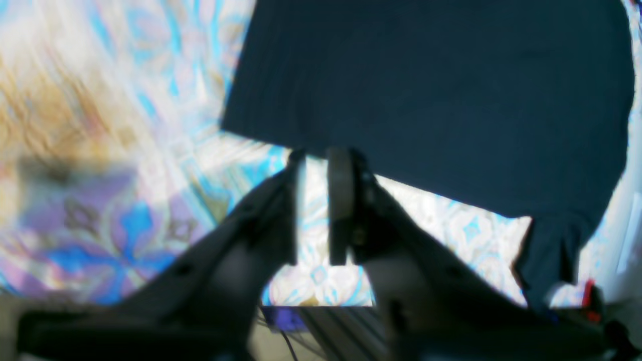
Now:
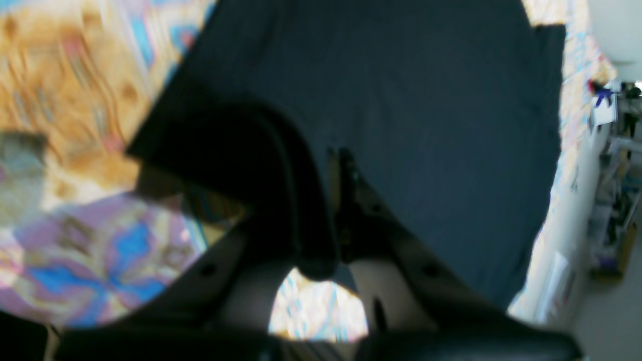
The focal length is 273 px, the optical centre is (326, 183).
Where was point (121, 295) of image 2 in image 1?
[137, 268]
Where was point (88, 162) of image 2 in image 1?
[75, 144]
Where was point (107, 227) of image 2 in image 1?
[108, 206]
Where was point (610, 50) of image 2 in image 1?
out of view
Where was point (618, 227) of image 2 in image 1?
out of view
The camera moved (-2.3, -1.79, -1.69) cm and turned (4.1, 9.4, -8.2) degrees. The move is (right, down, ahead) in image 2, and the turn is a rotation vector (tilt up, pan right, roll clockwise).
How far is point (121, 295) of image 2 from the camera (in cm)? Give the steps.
In image 1: (137, 268)
Lens distortion: small
With the camera's turn undone = (137, 268) rotated by (-4.1, -9.4, 8.2) degrees = (41, 268)
Disparity in x = 41 - 121 = -80 px
Pixels from centre = 41 - 326 = -285 px
Depth = (focal length * move right - pixels from centre * move ahead) / disparity = (273 * (-2.3) - (-285) * (-1.69)) / (-80) = (-627.9 - 481.65) / (-80) = -1109.55 / (-80) = 13.9 cm
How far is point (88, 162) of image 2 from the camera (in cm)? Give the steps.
In image 1: (75, 144)
Lens distortion: small
With the camera's turn undone = (75, 144) rotated by (-4.1, -9.4, 8.2) degrees = (-10, 113)
Disparity in x = -10 - 88 = -98 px
Pixels from centre = -10 - 326 = -336 px
Depth = (focal length * move right - pixels from centre * move ahead) / disparity = (273 * (-2.3) - (-336) * (-1.69)) / (-98) = (-627.9 - 567.84) / (-98) = -1195.74 / (-98) = 12.2 cm
